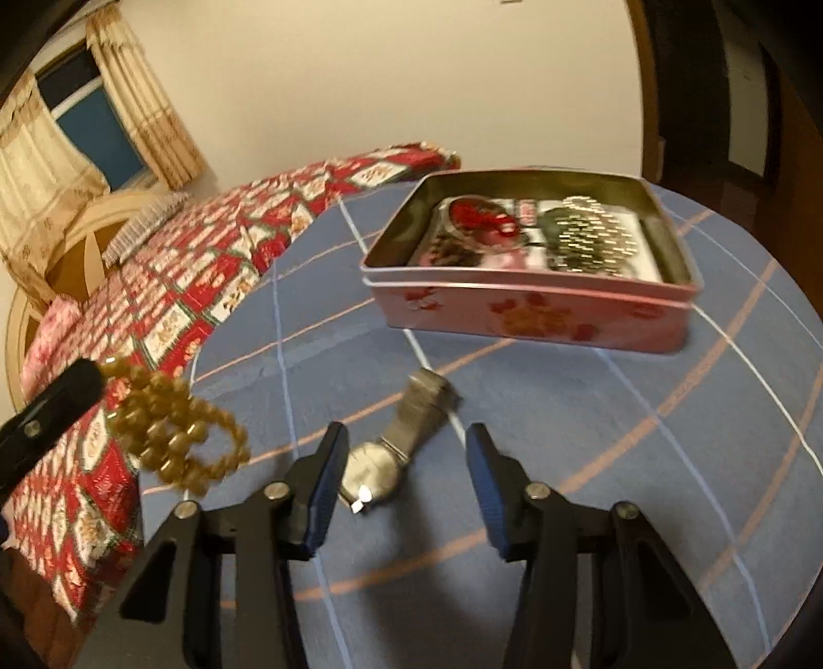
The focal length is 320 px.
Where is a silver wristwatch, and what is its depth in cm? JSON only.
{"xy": [373, 469], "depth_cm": 14.4}
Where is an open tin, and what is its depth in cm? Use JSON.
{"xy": [530, 314], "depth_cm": 15.8}
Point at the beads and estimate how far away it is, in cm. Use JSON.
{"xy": [170, 427], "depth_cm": 10.7}
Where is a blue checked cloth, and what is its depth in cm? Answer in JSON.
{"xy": [618, 412], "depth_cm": 12.9}
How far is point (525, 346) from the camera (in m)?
0.171
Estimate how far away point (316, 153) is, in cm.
159.7
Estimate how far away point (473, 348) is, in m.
0.181
